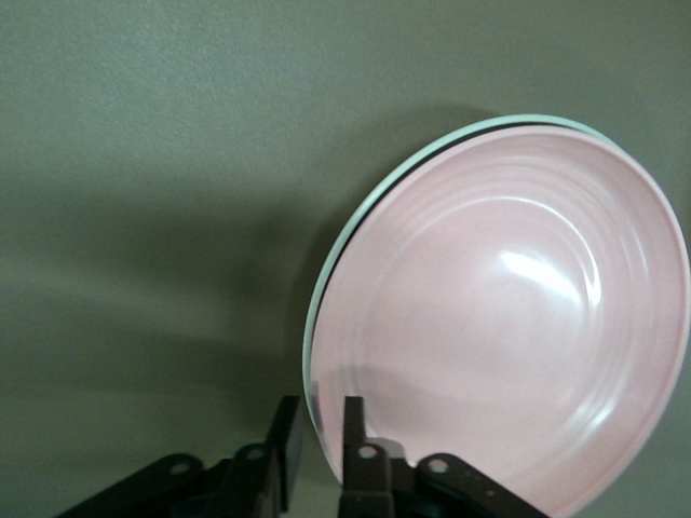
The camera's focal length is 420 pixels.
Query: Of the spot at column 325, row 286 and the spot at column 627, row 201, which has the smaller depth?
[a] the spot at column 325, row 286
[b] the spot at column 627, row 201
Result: a
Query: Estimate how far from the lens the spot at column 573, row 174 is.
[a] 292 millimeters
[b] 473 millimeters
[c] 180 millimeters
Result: c
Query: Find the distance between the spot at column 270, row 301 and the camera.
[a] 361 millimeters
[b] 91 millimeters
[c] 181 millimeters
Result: c
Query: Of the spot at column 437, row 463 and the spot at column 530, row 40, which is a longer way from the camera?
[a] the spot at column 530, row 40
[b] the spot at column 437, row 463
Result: a
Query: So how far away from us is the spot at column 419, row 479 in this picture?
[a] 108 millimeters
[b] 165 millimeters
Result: a
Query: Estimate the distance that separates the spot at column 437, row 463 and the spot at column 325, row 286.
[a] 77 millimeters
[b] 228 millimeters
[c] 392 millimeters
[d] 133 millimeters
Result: a
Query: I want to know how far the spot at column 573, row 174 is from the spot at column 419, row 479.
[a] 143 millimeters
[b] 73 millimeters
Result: a
